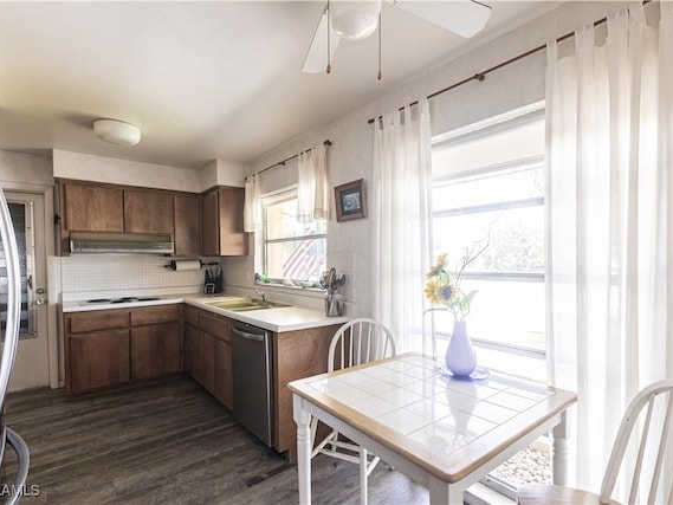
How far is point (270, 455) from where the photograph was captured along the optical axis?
7.31ft

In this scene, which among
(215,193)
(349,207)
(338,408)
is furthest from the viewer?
(215,193)

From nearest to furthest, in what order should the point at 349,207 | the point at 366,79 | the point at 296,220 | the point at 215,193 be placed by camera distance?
1. the point at 366,79
2. the point at 349,207
3. the point at 296,220
4. the point at 215,193

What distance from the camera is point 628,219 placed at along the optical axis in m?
1.23

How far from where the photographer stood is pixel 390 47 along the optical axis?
1743mm

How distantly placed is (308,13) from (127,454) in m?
2.82

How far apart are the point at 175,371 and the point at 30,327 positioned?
1487 millimetres

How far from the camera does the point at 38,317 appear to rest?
3.47 meters

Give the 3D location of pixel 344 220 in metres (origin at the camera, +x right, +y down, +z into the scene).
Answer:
(0.06, -0.24, 2.56)

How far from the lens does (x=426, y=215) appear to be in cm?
192

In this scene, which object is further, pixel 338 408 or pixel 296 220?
pixel 296 220

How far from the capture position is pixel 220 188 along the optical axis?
12.2 ft

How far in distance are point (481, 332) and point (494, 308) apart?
15cm

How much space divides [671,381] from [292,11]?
6.29 ft

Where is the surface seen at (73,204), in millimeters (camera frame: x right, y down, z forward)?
(-2549, -470, 3288)

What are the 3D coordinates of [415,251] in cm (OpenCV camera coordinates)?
(47, -1, 200)

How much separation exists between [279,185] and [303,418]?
2419mm

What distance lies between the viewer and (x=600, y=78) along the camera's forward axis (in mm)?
1316

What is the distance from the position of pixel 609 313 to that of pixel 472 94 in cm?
122

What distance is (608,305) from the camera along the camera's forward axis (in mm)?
1282

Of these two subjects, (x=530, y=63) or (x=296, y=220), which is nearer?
(x=530, y=63)

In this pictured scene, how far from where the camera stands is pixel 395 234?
6.85 feet
